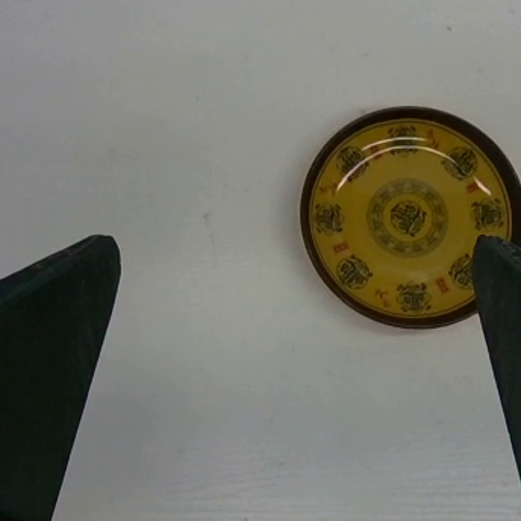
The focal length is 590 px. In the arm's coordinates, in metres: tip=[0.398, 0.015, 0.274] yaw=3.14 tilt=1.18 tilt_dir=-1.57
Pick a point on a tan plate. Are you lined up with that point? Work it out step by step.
Tan plate: at (408, 184)
Where the gripper would land if it went straight down: (317, 323)
Error right in the image: about 0.064 m
Error up in the image: about 0.091 m
Image right, in the arm's axes = (cos(yaw), sin(yaw)) = (cos(3.14), sin(3.14)) = (-1.000, 0.002)
Image up, in the arm's axes = (-sin(yaw), cos(yaw)) = (-0.002, -1.000)
Move = error right * image right + error up * image up = 0.064 * (-1.000, 0.002) + 0.091 * (-0.002, -1.000) = (-0.064, -0.091) m
Target = tip + move = (0.398, 0.015) + (-0.064, -0.091) = (0.334, -0.076) m
Distance to move = sqrt((-0.064)^2 + (-0.091)^2) = 0.111 m
Lined up (within 0.02 m)? 0.111 >= 0.02, so no
